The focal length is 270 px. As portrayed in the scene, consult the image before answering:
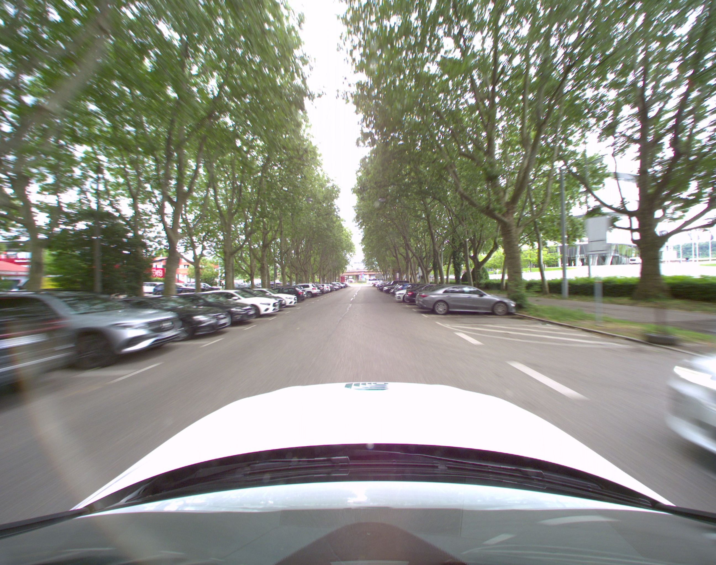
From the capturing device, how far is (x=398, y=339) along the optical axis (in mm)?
7033

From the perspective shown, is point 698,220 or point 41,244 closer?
point 698,220

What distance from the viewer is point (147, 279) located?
2104 centimetres

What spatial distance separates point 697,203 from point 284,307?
87.7 feet

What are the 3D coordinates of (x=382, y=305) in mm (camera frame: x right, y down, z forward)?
(1239, 1586, 17449)

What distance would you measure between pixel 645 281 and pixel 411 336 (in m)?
14.9

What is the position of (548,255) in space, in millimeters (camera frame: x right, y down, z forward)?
(50223, -6811, 72644)

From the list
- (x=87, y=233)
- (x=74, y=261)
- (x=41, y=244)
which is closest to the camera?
(x=41, y=244)

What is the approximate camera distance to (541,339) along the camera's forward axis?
23.4 feet

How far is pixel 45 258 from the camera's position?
15.0 m

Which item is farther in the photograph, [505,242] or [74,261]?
[74,261]

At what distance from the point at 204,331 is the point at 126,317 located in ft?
8.00

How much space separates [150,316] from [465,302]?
11.6 m

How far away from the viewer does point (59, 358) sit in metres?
4.07

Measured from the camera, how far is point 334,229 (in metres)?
49.0

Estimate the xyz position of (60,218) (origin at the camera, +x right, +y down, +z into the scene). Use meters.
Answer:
(-16.89, -3.44, 14.94)

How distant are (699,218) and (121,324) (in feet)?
78.9

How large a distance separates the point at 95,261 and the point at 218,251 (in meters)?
23.9

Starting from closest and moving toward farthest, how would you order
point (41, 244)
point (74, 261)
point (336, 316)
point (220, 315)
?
point (220, 315) → point (336, 316) → point (41, 244) → point (74, 261)

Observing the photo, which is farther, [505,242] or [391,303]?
[391,303]

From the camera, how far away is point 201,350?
21.8 feet

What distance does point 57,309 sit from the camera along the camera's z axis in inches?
170

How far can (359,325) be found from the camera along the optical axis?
9466 mm
